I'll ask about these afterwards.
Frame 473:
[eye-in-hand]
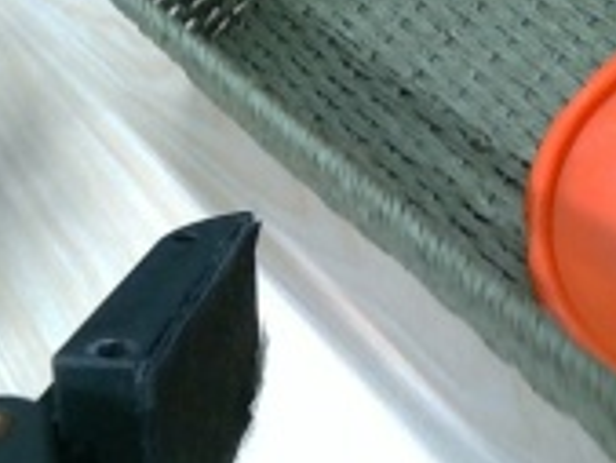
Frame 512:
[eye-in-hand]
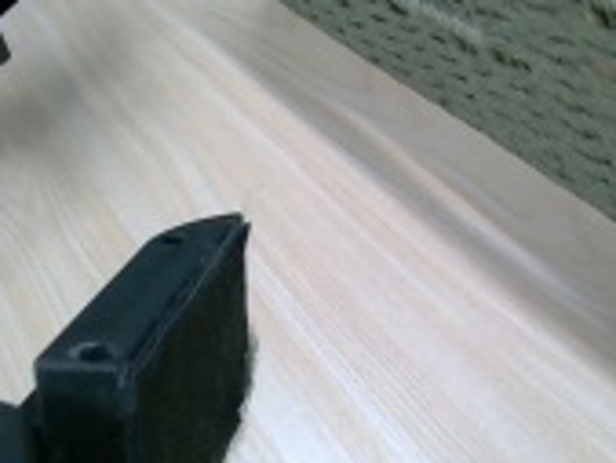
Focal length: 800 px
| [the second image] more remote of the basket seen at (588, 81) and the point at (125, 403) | the basket seen at (588, 81) |
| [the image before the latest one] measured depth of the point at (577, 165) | 27 cm |
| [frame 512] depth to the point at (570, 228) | 28 cm |
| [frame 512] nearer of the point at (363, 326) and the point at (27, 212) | the point at (363, 326) |
